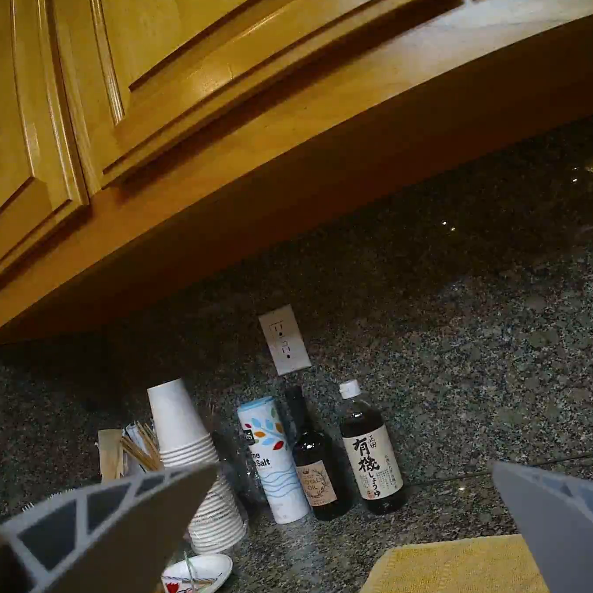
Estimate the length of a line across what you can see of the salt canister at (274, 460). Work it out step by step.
Actual size ≈ 21.3 cm
Opposite edges: (252, 401), (296, 519)
Size in the image = √((296 − 252)² + (519 − 401)²) = 126 px
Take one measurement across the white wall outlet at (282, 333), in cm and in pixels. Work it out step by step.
Actual size ≈ 11.0 cm
Opposite edges: (274, 310), (295, 370)
Size in the image = √((295 − 274)² + (370 − 310)²) = 64 px
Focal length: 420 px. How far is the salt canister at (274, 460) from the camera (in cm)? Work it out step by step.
Depth = focal length × actual size ÷ size in the image = 420 × 21.3 ÷ 126 = 71.0 cm
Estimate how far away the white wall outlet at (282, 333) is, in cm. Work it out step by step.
Depth = focal length × actual size ÷ size in the image = 420 × 11.0 ÷ 64 = 72.2 cm
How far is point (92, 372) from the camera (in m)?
0.852
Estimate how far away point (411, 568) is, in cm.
46.4
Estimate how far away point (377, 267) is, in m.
0.657
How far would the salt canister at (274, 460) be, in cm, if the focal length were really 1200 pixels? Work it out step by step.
Depth = focal length × actual size ÷ size in the image = 1200 × 21.3 ÷ 126 = 202.9 cm
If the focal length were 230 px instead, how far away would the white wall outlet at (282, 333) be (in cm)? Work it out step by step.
Depth = focal length × actual size ÷ size in the image = 230 × 11.0 ÷ 64 = 39.5 cm
